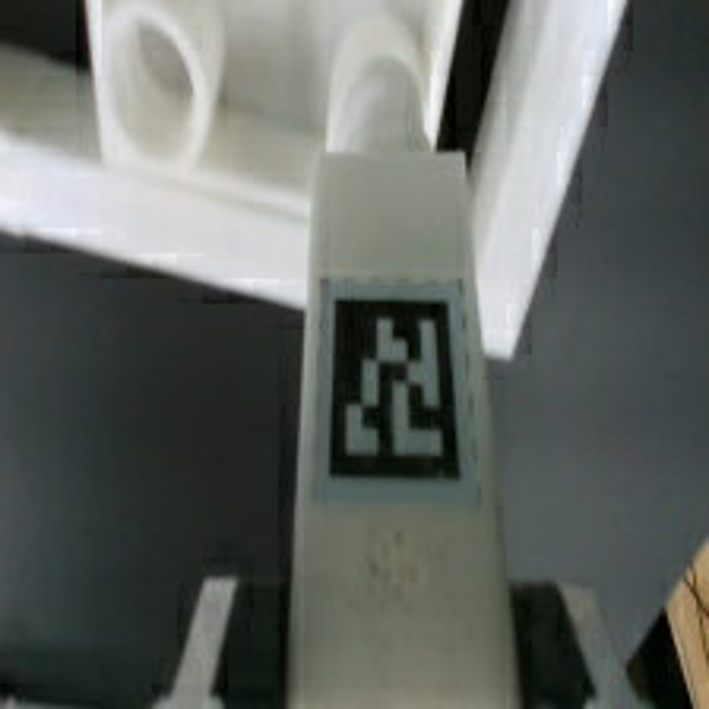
Tell me the distance between the camera and the spot at pixel [508, 223]. 17.4 centimeters from the camera.
Determine the distance from the spot at pixel [628, 311] to the spot at pixel [508, 223]. About 8.4 centimeters.
Looking at this photo, is the spot at pixel [137, 457] or the spot at pixel [242, 77] farther from where the picture was taken? The spot at pixel [137, 457] lies farther out.
Estimate the distance that separates the spot at pixel [242, 77] and the spot at pixel [33, 593]. About 26.2 centimeters, straight-line.
Give me the range from the camera to the spot at pixel [33, 593]. 32.0 centimeters from the camera.
